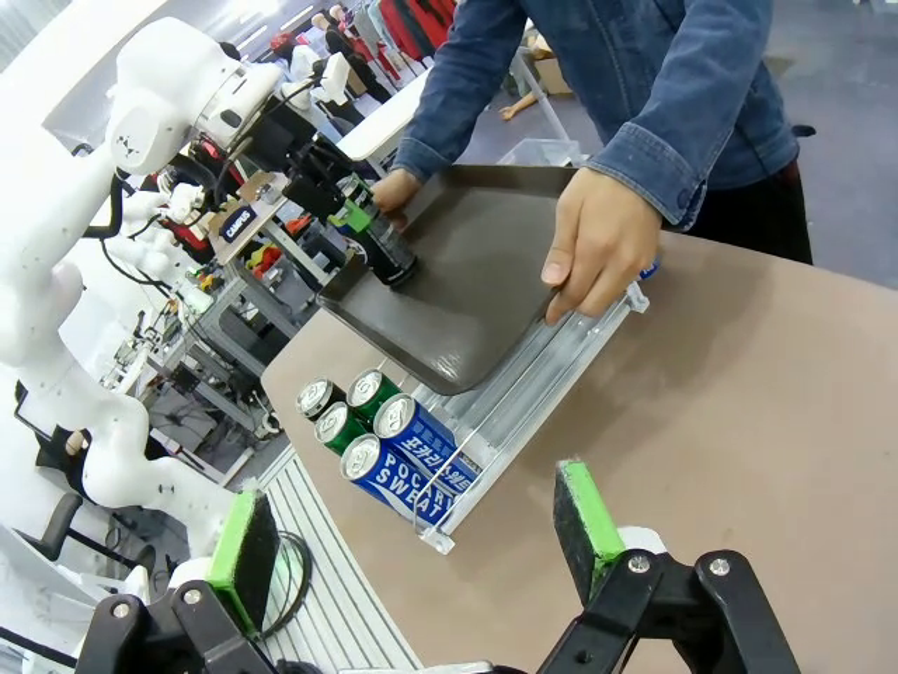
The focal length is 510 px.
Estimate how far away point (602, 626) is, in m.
0.08
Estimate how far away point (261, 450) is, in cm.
282.6
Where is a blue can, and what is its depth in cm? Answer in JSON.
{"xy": [372, 466], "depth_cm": 48.0}
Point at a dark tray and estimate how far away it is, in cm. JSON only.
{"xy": [481, 228], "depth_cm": 61.4}
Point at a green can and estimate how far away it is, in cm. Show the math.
Position in the image: (338, 427)
Edge pixels: (322, 443), (353, 414)
Apparent size = √((353 − 322)² + (443 − 414)²) = 42 px
True size ≈ 4.8 cm
Distance = focal length × true size ÷ apparent size = 510 × 4.8 ÷ 42 = 58.3 cm
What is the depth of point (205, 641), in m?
0.08
